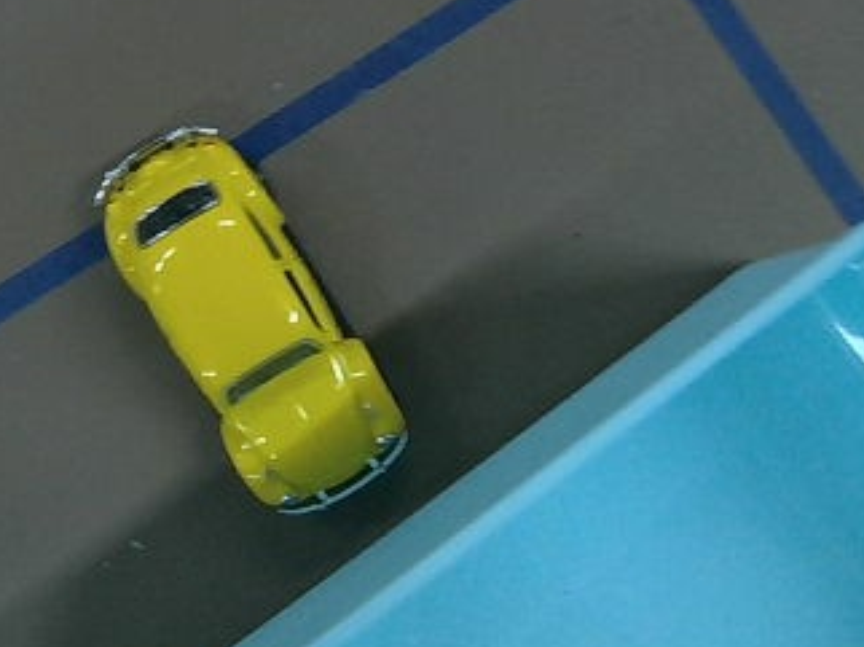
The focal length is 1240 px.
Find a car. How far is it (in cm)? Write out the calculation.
Location: (312, 425)
Edges: (145, 142), (350, 492)
Apparent size = √((350 - 145)² + (492 - 142)²) = 406 px
Actual size ≈ 11.7 cm
Distance from the camera = focal length · actual size / apparent size = 1240 · 11.7 / 406 = 35.7 cm
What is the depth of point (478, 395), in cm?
36.3
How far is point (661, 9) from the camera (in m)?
0.37
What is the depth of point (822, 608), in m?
0.35
